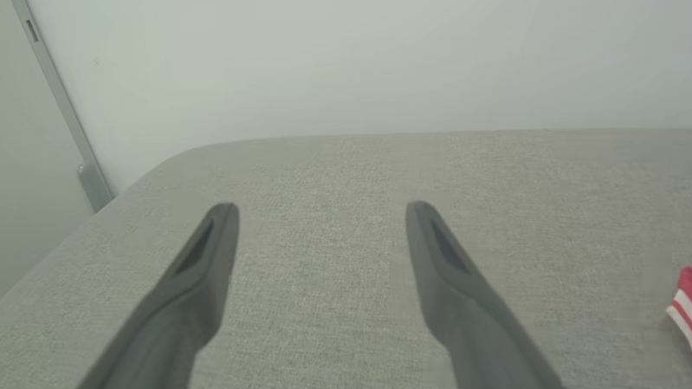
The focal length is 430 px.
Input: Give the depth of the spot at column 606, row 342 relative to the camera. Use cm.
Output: About 22.1cm.
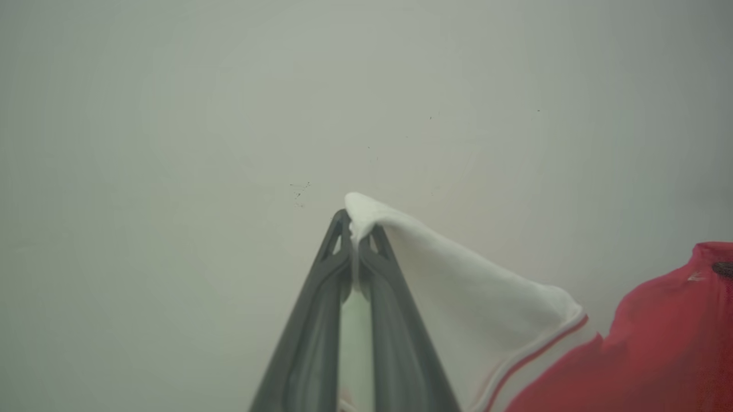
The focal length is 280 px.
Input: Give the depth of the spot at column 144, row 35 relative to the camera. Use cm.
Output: About 31.6cm.
